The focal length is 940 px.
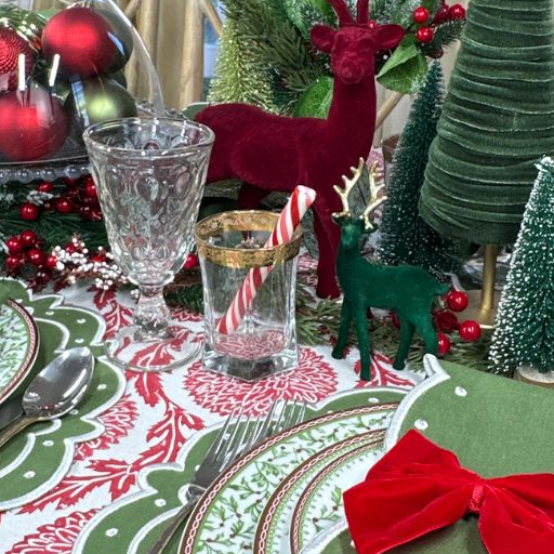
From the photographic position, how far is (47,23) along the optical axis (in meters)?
0.95

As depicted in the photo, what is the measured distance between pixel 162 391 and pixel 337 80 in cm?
31

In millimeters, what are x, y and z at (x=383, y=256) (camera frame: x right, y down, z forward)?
(102, -19, 902)

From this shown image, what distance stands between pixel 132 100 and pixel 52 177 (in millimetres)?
137

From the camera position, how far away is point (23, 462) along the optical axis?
644 mm

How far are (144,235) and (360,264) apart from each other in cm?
18

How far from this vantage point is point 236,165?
89 cm

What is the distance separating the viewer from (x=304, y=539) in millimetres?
508

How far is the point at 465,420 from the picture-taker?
1.88 feet

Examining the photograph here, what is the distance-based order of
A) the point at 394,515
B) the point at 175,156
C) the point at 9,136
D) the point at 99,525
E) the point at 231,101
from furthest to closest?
the point at 231,101
the point at 9,136
the point at 175,156
the point at 99,525
the point at 394,515

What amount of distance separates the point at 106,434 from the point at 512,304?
31 centimetres

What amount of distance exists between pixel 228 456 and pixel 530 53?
1.28 ft

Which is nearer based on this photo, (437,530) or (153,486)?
(437,530)

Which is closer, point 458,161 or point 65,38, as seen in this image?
point 458,161

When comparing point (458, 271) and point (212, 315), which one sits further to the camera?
point (458, 271)

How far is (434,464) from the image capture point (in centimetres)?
51

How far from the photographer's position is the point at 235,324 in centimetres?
76

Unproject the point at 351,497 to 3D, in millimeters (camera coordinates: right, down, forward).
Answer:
(37, 109, 464)

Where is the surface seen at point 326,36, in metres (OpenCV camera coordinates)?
(0.04, -0.21, 0.82)

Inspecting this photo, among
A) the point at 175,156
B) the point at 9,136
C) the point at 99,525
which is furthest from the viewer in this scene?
the point at 9,136

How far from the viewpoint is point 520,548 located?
449 mm

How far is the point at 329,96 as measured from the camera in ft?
3.25

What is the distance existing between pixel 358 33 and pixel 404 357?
10.9 inches
